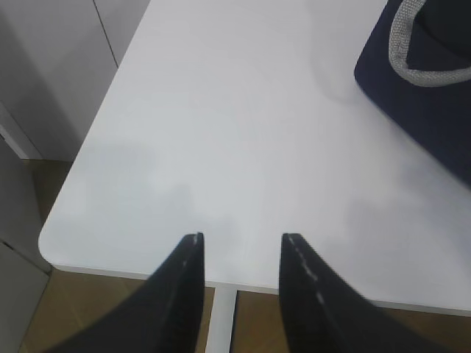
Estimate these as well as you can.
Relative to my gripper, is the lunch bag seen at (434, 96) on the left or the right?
right
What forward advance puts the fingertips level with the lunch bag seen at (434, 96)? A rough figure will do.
about 23 cm
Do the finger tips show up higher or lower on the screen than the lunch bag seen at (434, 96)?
lower
